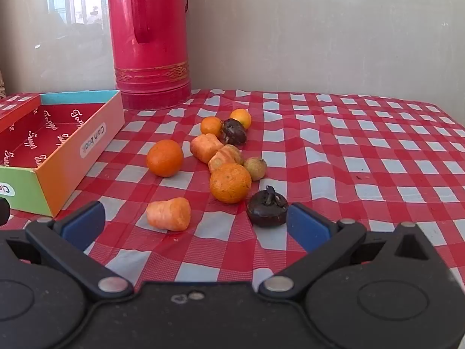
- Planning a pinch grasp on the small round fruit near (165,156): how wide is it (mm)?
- Around 40mm across.
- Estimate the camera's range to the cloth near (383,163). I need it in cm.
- Around 30.1cm.
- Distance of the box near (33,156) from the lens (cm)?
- Looks like 35.8cm.
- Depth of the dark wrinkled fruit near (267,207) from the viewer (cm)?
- The camera is 22.5cm from the dark wrinkled fruit near (267,207).
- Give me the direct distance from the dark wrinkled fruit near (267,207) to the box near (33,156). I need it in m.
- Roughly 0.326m in a straight line.
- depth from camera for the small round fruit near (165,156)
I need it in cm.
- I'd estimate 29.5cm.
